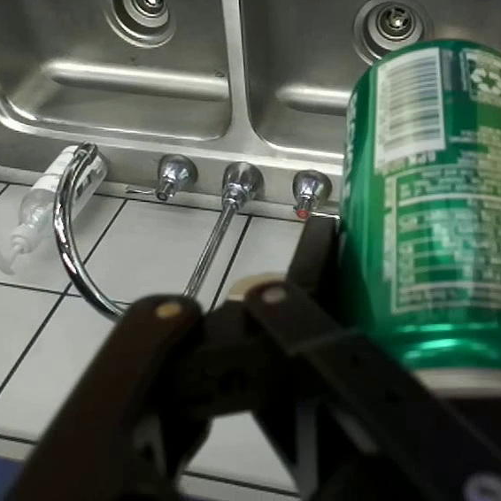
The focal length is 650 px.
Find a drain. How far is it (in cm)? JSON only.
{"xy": [389, 24], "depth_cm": 88.3}
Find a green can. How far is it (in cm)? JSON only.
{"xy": [460, 298], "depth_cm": 12.1}
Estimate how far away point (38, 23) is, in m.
0.986
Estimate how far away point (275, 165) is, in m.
0.911
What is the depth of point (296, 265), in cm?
13.7
